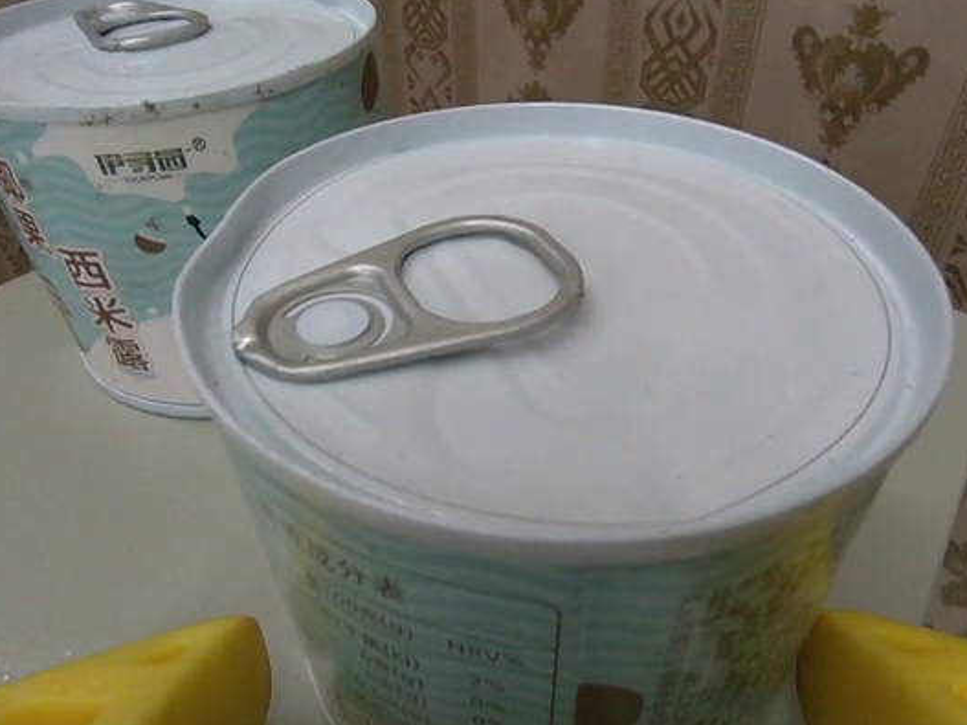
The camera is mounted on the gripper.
Question: If the can at column 118, row 111 were pushed straight toward the lid at column 753, row 347, which way would it move from the camera's view, right or left?
(A) left
(B) right
Answer: B

Question: A guess about which side of the lid at column 753, row 347 the can at column 118, row 111 is on turned out correct. Which side was guessed, right or left?
(A) left
(B) right
Answer: A

Question: Would the lid at column 753, row 347 need a longer hook than the can at column 118, row 111 to pull it in to the camera?
(A) yes
(B) no
Answer: B

Question: If the lens is focused on the can at column 118, row 111, should I tell the photographer to turn the focus nearer or farther to sharpen the lid at column 753, row 347?
(A) nearer
(B) farther
Answer: A

Question: With y measured upward from the image's bottom edge, is the y of the can at column 118, row 111 less than the y of the lid at column 753, row 347?
(A) no
(B) yes
Answer: A

